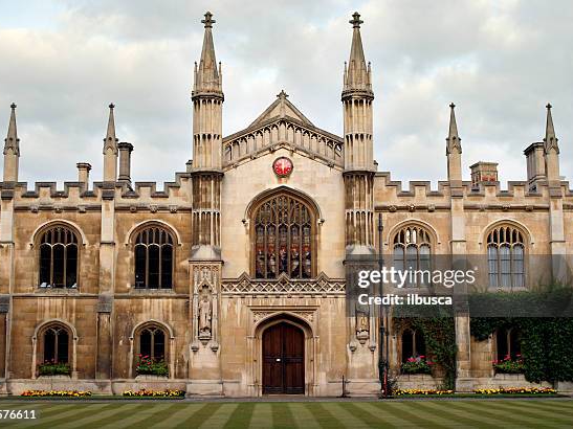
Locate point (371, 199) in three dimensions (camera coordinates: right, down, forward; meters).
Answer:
(4.03, -0.72, 42.24)

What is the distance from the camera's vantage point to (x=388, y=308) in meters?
42.2

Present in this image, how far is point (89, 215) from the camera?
4305cm

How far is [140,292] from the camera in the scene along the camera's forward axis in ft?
139

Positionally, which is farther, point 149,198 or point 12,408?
point 149,198

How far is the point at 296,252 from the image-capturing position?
42.4 meters

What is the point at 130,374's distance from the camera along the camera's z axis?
4189 cm

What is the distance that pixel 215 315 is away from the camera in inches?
1612

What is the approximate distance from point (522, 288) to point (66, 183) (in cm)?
2274

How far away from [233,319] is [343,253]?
6037mm

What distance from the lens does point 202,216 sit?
4173cm

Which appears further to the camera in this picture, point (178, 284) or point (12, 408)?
point (178, 284)

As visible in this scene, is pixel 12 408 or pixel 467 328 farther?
pixel 467 328

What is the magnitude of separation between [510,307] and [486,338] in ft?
6.15

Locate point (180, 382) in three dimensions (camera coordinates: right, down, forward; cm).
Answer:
(-496, 788, 4170)

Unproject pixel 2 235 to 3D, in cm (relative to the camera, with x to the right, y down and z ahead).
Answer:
(-1365, 103, 4277)

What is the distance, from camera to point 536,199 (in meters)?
43.5

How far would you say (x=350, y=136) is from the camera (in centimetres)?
4253

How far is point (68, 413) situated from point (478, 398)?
17549 mm

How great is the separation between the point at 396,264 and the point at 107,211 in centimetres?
1418

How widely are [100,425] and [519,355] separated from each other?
75.5 ft
